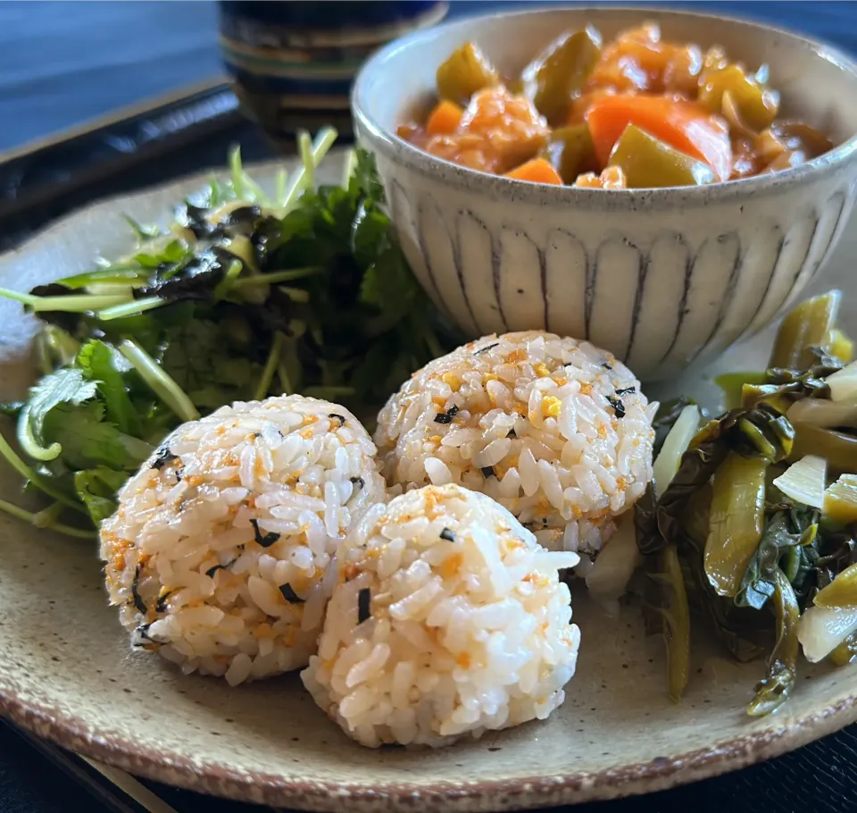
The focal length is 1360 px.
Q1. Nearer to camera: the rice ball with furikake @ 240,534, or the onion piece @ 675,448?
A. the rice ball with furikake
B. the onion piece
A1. A. the rice ball with furikake

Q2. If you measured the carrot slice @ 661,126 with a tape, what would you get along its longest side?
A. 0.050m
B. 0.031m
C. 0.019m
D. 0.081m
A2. B. 0.031m

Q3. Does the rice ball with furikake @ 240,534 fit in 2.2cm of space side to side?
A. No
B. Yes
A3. A. No

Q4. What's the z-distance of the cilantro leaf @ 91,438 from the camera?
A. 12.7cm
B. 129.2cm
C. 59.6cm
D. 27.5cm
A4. D. 27.5cm

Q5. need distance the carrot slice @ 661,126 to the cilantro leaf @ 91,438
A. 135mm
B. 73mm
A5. A. 135mm

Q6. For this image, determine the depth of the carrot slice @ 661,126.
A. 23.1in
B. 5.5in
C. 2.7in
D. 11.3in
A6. D. 11.3in

